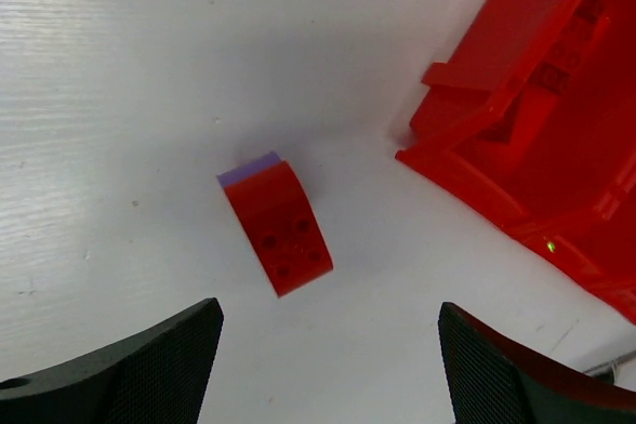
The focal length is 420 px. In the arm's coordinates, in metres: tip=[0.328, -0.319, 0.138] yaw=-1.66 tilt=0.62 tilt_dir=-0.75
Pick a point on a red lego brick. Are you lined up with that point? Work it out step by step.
Red lego brick: at (270, 203)
Where the gripper would land, going straight down: (286, 252)
Offset right in the picture ≈ -0.005 m
Offset up in the picture ≈ 0.022 m
Picture right, in the arm's axes = (cos(yaw), sin(yaw)) = (cos(-1.66), sin(-1.66)) = (-0.089, -0.996)
Picture up, in the arm's axes = (-sin(yaw), cos(yaw)) = (0.996, -0.089)
Move = offset right · picture right + offset up · picture up = -0.005 · (-0.089, -0.996) + 0.022 · (0.996, -0.089) = (0.022, 0.003) m
Target = tip + move = (0.328, -0.319) + (0.022, 0.003) = (0.350, -0.316) m
Length of the move = √(0.022² + 0.003²) = 0.022 m
Lined up (within 0.02 m)? 0.022 ≥ 0.02, so no
